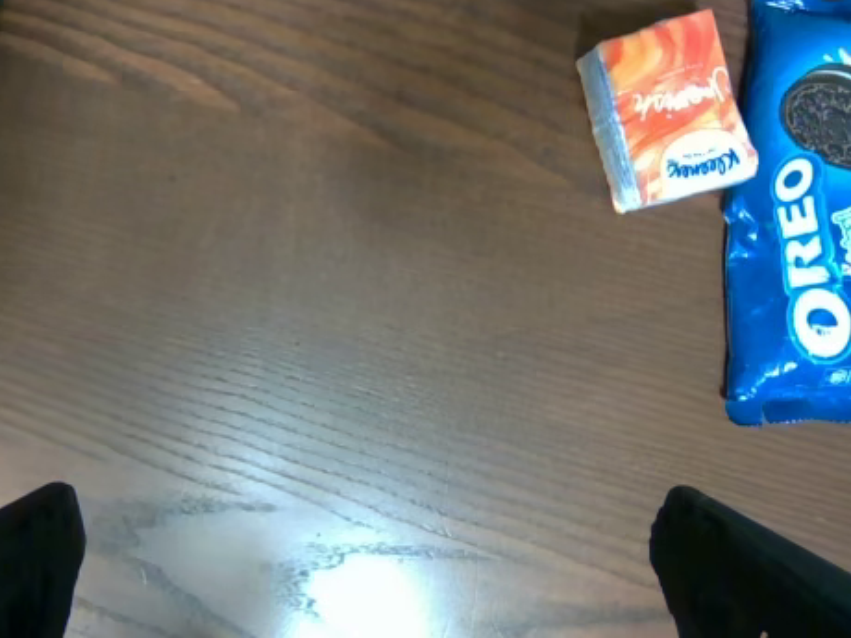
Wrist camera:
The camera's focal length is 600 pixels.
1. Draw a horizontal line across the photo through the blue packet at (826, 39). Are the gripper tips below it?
Yes.
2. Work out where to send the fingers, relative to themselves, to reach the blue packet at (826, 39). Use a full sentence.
In gripper coordinates, the offset from the fingertips to the blue packet at (826, 39) is 192 mm to the right, 63 mm up and 200 mm forward.
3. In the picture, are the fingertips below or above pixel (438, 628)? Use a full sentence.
The fingertips appear above pixel (438, 628) in the picture.
